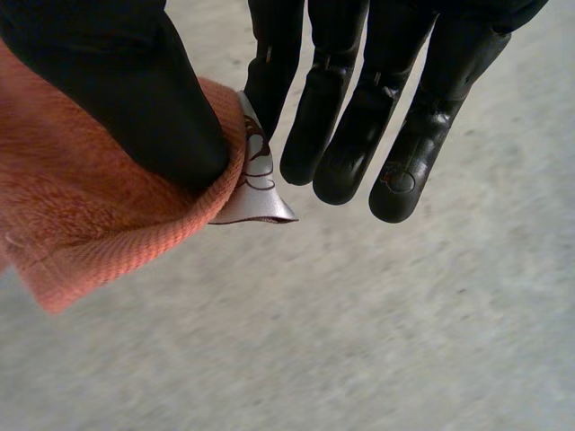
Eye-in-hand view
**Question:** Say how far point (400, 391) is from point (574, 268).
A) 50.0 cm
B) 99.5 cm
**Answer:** A)

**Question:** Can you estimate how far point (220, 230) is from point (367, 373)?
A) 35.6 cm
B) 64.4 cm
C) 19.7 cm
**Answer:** A)

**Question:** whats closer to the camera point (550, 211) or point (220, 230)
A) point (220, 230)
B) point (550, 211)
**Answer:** A)

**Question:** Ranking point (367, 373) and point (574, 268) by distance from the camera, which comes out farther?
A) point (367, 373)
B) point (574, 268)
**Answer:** B)

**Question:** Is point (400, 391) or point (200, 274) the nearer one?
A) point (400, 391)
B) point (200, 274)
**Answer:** B)

